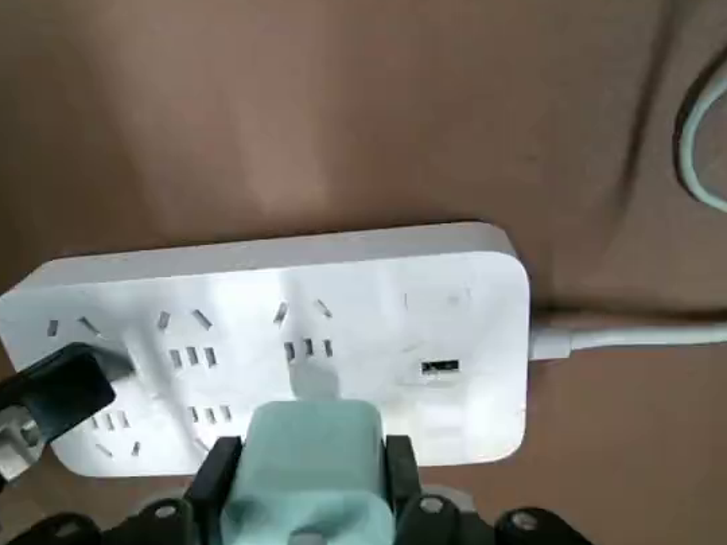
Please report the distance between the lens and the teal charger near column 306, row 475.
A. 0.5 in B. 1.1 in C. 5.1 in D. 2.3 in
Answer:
C
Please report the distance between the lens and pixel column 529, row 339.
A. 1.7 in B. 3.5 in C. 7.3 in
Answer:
C
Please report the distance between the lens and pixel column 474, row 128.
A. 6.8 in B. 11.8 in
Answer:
A
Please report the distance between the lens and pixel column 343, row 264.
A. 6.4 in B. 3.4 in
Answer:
A
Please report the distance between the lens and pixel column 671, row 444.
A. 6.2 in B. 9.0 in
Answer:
B
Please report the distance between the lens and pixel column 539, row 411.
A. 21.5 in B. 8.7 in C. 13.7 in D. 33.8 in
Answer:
B
